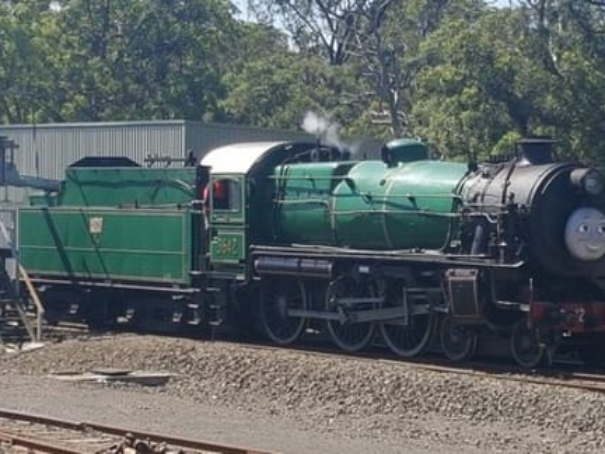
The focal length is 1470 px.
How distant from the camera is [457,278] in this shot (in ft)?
66.9

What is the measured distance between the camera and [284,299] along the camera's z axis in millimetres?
24087

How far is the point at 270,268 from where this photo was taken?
77.4 ft

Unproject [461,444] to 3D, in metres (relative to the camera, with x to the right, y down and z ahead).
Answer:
(1.61, 2.21, 14.88)

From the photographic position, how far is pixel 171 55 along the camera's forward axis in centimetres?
5898

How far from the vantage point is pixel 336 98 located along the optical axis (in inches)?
2430

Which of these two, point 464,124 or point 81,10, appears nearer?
point 464,124

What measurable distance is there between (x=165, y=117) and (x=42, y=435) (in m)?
42.3

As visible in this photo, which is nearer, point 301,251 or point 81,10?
point 301,251

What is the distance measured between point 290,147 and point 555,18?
20.8 metres

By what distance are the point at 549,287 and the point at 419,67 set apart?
37.3 metres

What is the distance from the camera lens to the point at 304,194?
2385cm

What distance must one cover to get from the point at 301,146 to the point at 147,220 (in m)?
3.14

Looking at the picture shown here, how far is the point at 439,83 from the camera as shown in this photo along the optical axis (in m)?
43.1

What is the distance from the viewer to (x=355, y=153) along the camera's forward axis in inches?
1176

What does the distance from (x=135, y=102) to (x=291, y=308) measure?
34.7 meters

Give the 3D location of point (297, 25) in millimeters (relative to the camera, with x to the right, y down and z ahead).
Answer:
(-220, -9046, 66202)

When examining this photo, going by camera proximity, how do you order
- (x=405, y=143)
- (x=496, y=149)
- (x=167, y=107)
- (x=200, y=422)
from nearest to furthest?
(x=200, y=422) < (x=405, y=143) < (x=496, y=149) < (x=167, y=107)

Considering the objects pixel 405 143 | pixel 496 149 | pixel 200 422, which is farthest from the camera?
pixel 496 149

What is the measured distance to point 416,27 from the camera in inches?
2348

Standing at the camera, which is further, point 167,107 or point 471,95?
point 167,107

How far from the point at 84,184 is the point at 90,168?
338 mm

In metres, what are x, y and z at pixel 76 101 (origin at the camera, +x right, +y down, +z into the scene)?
(-8.69, -4.82, 56.69)
